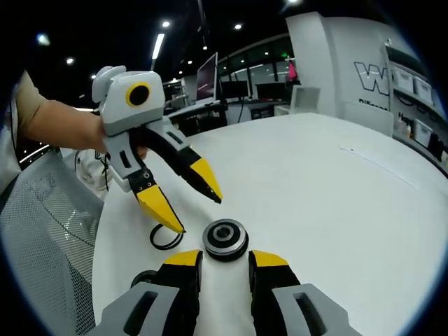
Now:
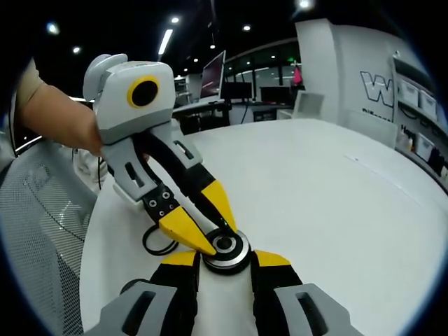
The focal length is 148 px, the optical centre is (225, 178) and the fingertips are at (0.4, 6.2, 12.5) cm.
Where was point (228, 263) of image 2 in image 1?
[227, 250]
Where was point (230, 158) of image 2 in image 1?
[228, 157]
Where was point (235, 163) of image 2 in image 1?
[233, 161]
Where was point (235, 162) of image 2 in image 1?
[233, 160]
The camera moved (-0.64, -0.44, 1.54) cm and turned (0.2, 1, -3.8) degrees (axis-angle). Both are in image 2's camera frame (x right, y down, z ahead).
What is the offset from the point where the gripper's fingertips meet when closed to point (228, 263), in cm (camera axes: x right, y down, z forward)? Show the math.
Same point in image 1: (227, 250)
Lens distortion: too large to triangulate
Depth by eye ~ 10.2 cm
Right of the camera ~ 0.2 cm
Down from the camera ~ 6.7 cm
Offset = (right, down, depth) - fingertips = (0.2, 6.7, 10.2) - (0.4, 6.2, 12.5) = (-0.2, 0.5, -2.3) cm
Between the fingers? yes
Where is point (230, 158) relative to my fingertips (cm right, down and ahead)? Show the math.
Same point in image 1: (228, 157)
Lens distortion: small
Corrected for the turn = (228, 157) rotated by (-0.2, -1, 3.8) degrees = (227, 158)
Parallax in x = 227 - 230 = -3 px, too small to triangulate
Depth by eye ~ 31.5 cm
Right of the camera = (x - centre x) * depth / focal length = (230 - 225) * 31.5 / 148 = 1.1 cm
Down from the camera = (y - centre y) * depth / focal length = (158 - 178) * 31.5 / 148 = -4.3 cm
Offset = (right, down, depth) - fingertips = (1.1, -4.3, 31.5) - (0.4, 6.2, 12.5) = (0.7, -10.5, 19.0) cm
Between the fingers? no
